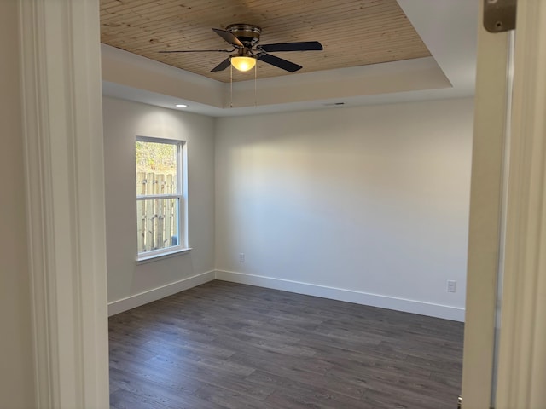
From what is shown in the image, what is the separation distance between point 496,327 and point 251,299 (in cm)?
457

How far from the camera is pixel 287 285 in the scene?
17.7 ft

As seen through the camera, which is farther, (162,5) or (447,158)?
(447,158)

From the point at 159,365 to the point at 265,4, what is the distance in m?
2.89

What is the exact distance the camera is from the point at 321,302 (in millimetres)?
4961

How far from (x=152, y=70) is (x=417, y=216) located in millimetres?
3255

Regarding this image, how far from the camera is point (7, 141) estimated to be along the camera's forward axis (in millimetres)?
874

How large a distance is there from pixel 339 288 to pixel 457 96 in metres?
2.59

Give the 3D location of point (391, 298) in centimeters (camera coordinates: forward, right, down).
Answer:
(471, 139, 111)

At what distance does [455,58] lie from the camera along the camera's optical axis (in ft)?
9.50

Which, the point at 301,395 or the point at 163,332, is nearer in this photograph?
the point at 301,395

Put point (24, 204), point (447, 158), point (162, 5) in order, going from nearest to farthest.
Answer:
point (24, 204)
point (162, 5)
point (447, 158)

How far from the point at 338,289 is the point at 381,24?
124 inches

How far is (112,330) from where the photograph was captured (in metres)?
4.00

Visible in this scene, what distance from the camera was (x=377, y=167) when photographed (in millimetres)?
4699

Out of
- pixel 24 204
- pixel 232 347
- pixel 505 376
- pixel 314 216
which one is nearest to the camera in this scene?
pixel 505 376

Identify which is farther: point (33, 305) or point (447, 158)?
point (447, 158)

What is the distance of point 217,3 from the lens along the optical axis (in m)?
2.65

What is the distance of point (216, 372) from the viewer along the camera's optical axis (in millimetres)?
3188

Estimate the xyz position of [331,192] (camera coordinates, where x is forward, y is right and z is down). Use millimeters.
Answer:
(4988, 729, -144)

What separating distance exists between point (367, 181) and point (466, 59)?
2.04m

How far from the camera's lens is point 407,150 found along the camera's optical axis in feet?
14.8

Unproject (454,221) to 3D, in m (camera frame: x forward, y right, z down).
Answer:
(4.34, 1.97, 0.18)
